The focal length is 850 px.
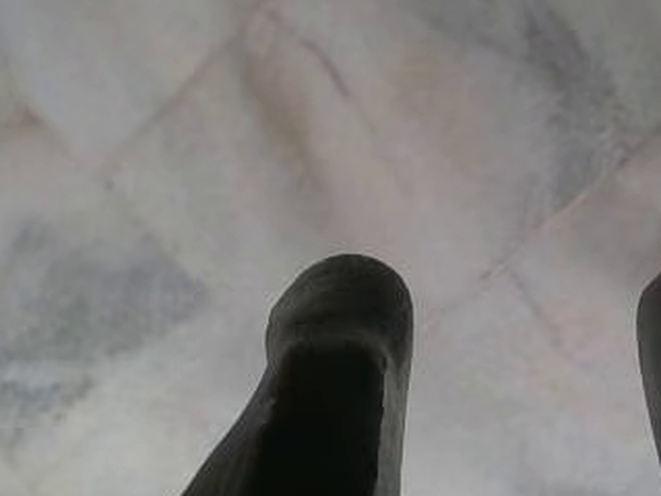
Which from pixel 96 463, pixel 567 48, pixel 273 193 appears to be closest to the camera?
pixel 567 48

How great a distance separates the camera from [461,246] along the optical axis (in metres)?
0.631

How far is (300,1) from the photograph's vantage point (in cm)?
65.1

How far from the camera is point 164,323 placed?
0.719 meters

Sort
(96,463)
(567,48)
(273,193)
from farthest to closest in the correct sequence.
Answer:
(96,463) > (273,193) > (567,48)

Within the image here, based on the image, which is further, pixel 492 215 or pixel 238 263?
pixel 238 263

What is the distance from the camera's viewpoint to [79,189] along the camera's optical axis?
0.729m

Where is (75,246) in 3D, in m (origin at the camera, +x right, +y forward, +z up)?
(-0.205, 0.737, 0.001)

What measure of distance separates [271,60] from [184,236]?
15.6cm

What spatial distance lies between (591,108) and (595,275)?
0.399 feet

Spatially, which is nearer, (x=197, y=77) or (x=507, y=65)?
(x=507, y=65)

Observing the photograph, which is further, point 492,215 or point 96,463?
point 96,463

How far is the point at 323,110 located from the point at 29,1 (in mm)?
259

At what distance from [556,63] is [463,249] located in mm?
152

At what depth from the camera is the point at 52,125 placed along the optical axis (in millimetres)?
730

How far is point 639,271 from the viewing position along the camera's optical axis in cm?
58.9

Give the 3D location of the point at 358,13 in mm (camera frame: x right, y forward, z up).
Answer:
(22, 638, 175)

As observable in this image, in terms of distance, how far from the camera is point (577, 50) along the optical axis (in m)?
0.587

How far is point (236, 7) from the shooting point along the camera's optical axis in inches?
26.29

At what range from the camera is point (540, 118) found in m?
0.601

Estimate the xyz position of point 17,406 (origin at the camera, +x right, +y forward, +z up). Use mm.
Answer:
(-263, 773, -135)

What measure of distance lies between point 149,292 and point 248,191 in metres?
0.121

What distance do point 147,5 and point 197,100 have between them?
0.272ft
